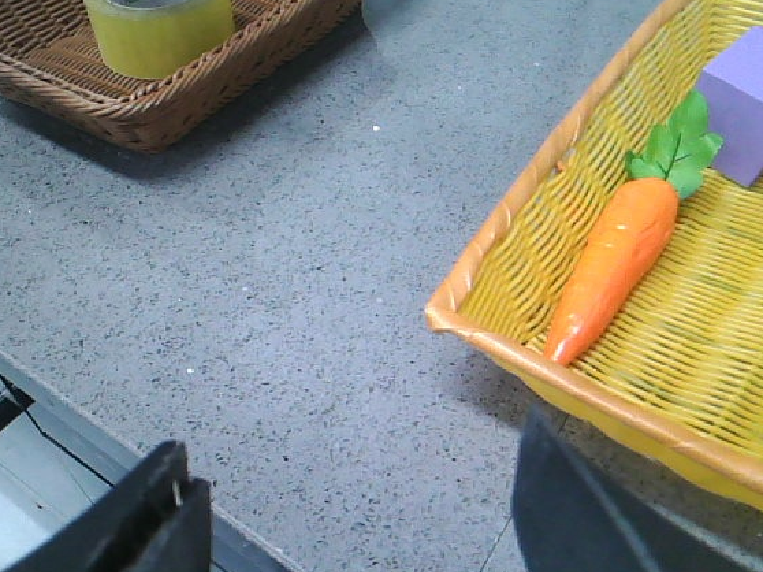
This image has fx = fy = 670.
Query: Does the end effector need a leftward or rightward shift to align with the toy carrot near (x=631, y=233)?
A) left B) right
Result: B)
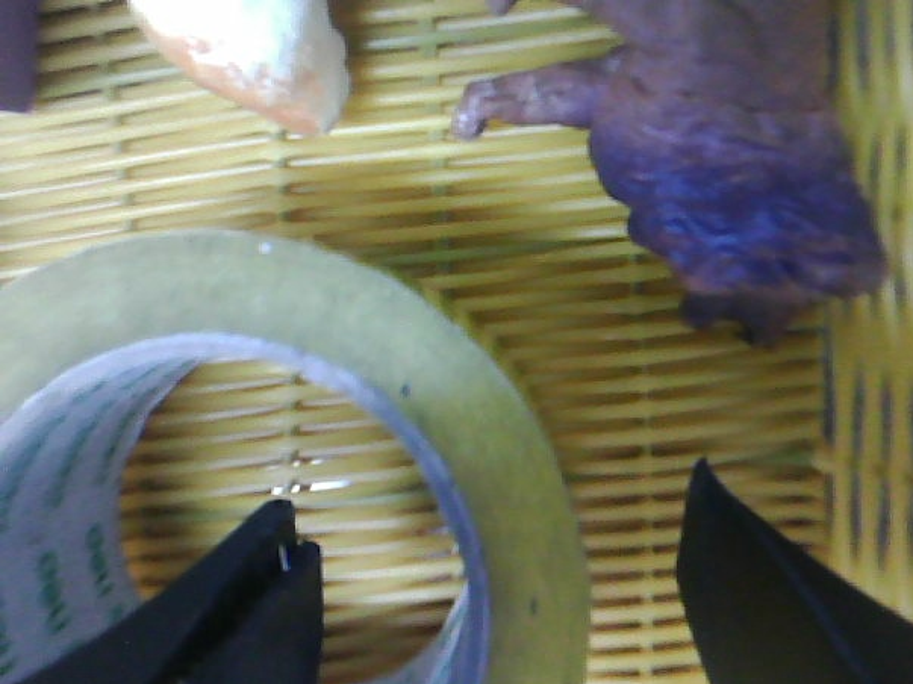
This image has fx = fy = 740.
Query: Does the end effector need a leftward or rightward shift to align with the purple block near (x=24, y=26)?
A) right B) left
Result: B)
